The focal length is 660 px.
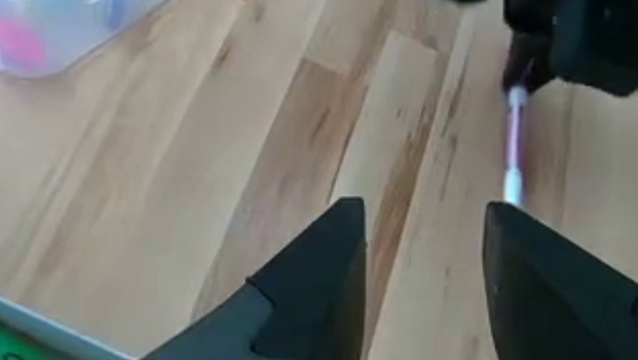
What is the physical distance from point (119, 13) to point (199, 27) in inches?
2.00

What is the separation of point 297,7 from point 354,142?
93 mm

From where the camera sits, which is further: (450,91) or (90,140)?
(450,91)

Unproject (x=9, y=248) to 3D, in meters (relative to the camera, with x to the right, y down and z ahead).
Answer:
(-0.136, 0.029, 0.307)

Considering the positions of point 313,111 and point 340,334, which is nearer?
point 340,334

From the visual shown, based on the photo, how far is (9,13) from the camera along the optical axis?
275 millimetres

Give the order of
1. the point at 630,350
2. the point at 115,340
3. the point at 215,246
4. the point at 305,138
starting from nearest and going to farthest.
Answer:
the point at 630,350, the point at 115,340, the point at 215,246, the point at 305,138

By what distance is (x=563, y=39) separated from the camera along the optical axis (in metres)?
0.302

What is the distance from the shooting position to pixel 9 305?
0.247m

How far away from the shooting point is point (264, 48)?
0.384 m

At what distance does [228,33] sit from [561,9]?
0.184m

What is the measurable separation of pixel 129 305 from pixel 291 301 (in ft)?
0.847

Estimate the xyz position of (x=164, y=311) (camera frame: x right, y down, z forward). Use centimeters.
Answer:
(-7.0, 5.9, 31.6)

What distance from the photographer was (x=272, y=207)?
0.349 meters

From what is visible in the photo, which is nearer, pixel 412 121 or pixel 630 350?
pixel 630 350

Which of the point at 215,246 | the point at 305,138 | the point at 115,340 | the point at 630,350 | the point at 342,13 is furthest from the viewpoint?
the point at 342,13

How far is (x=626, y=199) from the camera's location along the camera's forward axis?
0.419 m

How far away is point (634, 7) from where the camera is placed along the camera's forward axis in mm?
290

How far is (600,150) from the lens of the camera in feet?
1.405

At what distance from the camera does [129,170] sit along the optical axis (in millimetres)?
335

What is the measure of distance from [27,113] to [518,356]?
0.984ft

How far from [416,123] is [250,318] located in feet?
1.101

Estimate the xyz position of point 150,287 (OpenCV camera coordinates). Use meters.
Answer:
(-0.077, 0.049, 0.318)
